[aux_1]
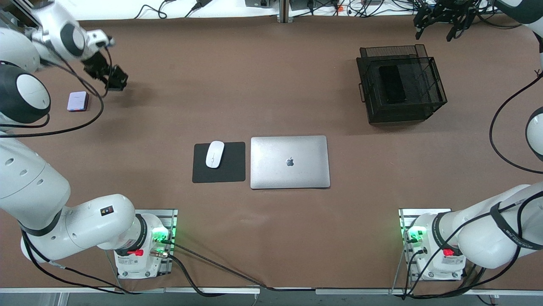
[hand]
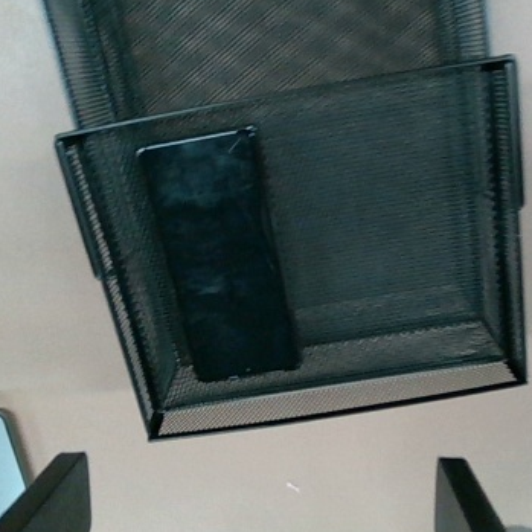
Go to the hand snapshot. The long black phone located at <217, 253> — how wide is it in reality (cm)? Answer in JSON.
{"estimate_cm": 6.5}
